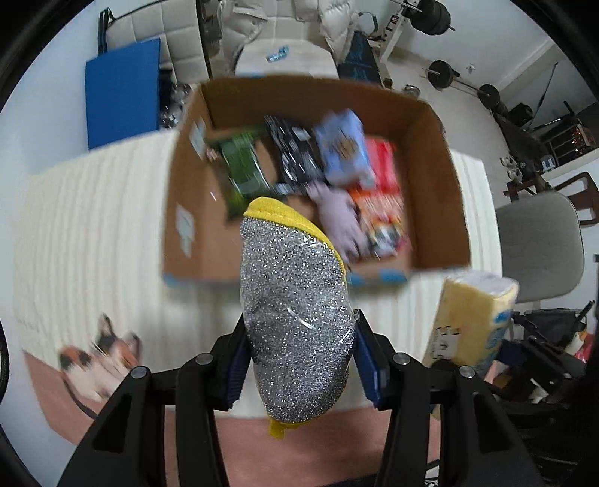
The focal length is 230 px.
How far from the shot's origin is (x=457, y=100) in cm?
145.0

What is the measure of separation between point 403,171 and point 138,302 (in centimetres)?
48.6

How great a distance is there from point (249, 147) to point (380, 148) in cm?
19.6

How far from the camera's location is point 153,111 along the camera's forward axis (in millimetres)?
549

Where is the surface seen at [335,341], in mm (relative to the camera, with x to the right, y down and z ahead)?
(15, 36, 89)

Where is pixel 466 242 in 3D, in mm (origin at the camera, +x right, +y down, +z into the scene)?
(211, -15, 231)

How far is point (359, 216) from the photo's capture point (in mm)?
303

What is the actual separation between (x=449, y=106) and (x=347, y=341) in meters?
2.319

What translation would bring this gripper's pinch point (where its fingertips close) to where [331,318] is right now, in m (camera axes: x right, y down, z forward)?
(0.014, -0.009, -0.042)

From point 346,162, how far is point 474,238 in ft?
1.054

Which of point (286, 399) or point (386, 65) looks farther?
point (386, 65)

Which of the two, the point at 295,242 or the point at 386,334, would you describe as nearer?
the point at 295,242

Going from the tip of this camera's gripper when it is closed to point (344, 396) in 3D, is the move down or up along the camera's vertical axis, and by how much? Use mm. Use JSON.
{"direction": "down", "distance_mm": 187}

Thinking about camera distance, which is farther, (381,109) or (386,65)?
(386,65)

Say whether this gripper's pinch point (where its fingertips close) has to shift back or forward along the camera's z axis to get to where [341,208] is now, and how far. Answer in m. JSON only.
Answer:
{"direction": "forward", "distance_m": 0.166}

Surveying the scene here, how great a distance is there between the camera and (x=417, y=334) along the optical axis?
33.3 cm

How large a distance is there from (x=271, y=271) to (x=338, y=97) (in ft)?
0.995

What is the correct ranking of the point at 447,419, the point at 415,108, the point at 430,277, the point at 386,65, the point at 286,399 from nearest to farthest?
1. the point at 447,419
2. the point at 286,399
3. the point at 415,108
4. the point at 430,277
5. the point at 386,65

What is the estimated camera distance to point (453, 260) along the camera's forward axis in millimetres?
256

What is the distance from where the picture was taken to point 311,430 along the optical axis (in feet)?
0.960

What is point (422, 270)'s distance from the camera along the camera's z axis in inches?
12.83

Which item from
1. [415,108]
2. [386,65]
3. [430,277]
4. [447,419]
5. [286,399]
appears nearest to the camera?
[447,419]

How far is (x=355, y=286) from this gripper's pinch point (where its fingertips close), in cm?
21.6

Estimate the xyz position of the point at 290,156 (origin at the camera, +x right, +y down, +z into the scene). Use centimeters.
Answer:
(-1.1, -14.0, 30.7)

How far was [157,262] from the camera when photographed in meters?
0.301

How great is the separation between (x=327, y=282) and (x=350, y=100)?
1.007 ft

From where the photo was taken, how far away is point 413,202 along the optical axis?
34.2 centimetres
